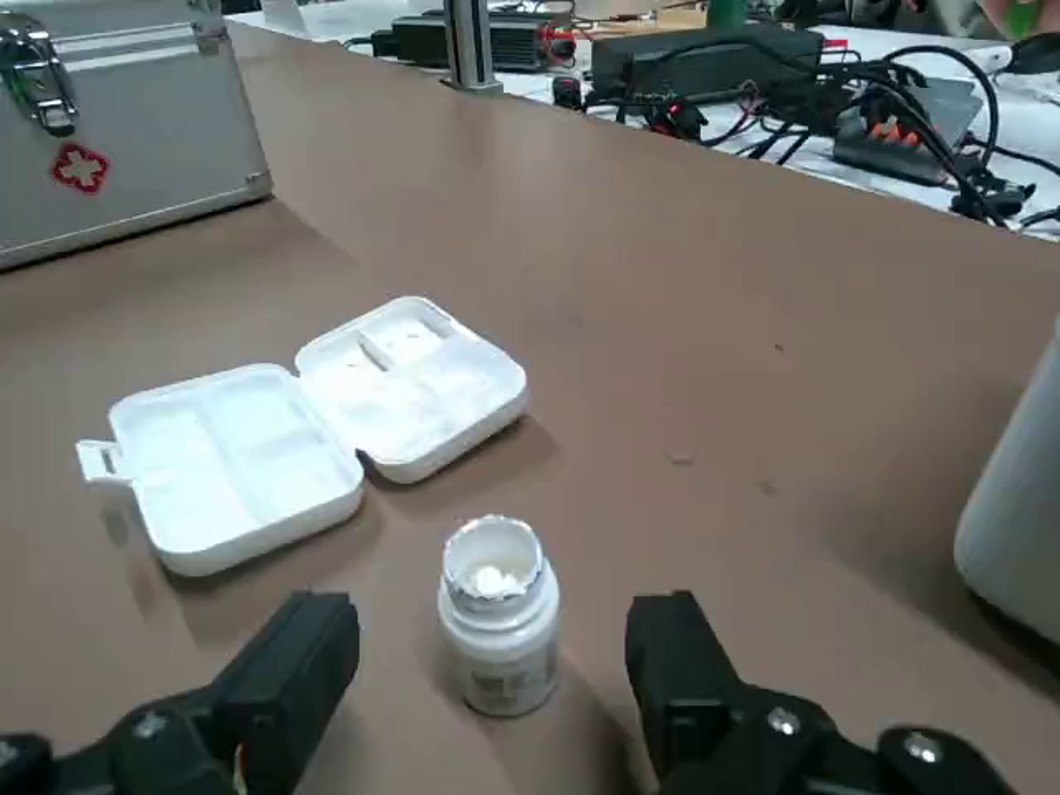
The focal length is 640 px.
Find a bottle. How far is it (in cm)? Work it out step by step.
Position in the image: (499, 592)
Opposite edges: (439, 616), (557, 616)
Apparent size = 557 - 439 = 118 px
Physical size ≈ 3.0 cm
Depth = focal length * physical size / apparent size = 640 * 3.0 / 118 = 16.3 cm
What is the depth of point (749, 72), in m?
0.685
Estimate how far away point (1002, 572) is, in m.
0.189
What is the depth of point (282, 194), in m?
0.531
